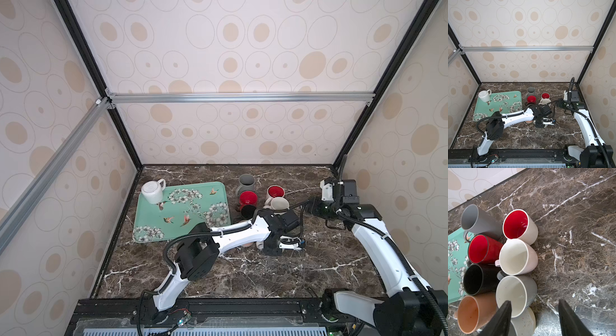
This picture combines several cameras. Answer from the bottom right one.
Q1. Before grasping the white mug at x=531, y=232, what lateral and vertical alignment move is needed? I need it in centimetres.
A1. 0.6 cm left, then 1.2 cm up.

Q2. Relative to the gripper's current aim, how far over and up or down is the tall grey mug at x=482, y=221? I need it in centimetres.
A2. 15.8 cm left, then 3.3 cm up.

Q3. Is the cream mug at x=517, y=256 to the gripper's left or to its right?
A3. Left.

Q4. Can you tell me the distance from the gripper's fingers to the black mug at x=479, y=280? I need it in centimetres.
A4. 29.4 cm.

Q5. Where's the peach mug at x=473, y=313 relative to you, gripper frame, all three ways? I need it in centimetres.
A5. 19.5 cm left, then 21.5 cm down, then 12.5 cm forward.

Q6. For alignment with the speckled mug at x=525, y=322, how should the TCP move across and up or down in its own frame? I need it in centimetres.
A6. 2.0 cm left, then 15.2 cm down.

Q7. Is the arm lined up on the low grey mug at x=530, y=288, give or take 4 cm? Reply YES or NO.
A7. NO.

Q8. What's the depth to the low grey mug at x=530, y=288? I need it in centimetres.
A8. 23.0 cm.

